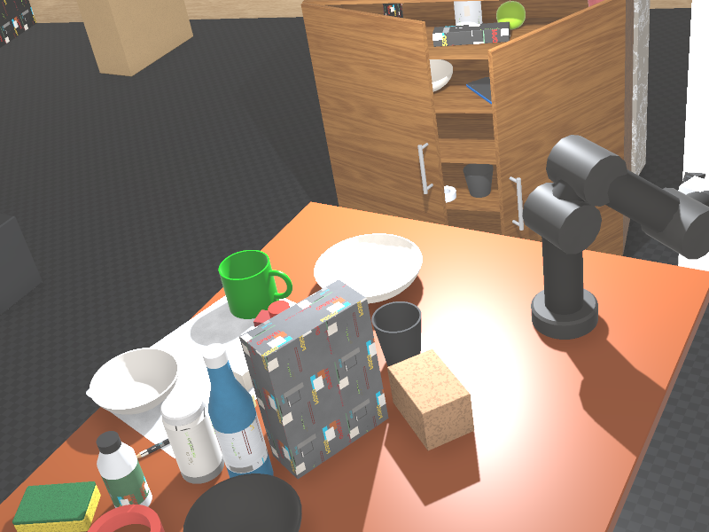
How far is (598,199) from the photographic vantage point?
1.342 meters

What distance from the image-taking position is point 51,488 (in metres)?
1.321

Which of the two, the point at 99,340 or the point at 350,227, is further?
the point at 99,340

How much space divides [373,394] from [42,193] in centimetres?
263.8

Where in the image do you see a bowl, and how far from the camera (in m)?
(135, 380), 1.524 m

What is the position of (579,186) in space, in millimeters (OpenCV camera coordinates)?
(315, -111, 1326)

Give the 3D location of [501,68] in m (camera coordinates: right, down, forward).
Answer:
(0.330, -0.444, 2.129)

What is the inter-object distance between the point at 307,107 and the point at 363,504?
282.5 centimetres

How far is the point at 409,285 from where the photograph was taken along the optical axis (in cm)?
158.3

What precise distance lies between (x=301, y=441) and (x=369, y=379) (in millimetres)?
127

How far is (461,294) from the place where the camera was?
1587 mm

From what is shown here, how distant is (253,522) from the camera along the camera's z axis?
4.091 ft

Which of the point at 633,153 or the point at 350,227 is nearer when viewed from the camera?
the point at 350,227

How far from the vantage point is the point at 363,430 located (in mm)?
1349

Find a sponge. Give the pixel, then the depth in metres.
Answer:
(58, 507), 1.288 metres

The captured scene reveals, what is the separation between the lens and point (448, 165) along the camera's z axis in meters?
2.986

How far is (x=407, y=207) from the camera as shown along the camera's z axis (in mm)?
2690

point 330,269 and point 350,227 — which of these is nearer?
point 330,269

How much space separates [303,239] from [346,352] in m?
0.569
